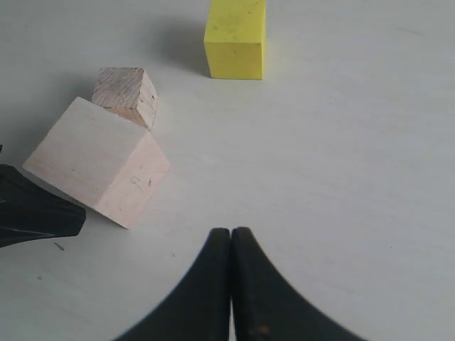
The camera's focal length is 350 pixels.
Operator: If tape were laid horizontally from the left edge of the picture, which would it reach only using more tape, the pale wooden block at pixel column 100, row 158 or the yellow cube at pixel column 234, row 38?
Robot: the yellow cube
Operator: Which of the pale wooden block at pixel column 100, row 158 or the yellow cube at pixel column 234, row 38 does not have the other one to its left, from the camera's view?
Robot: the pale wooden block
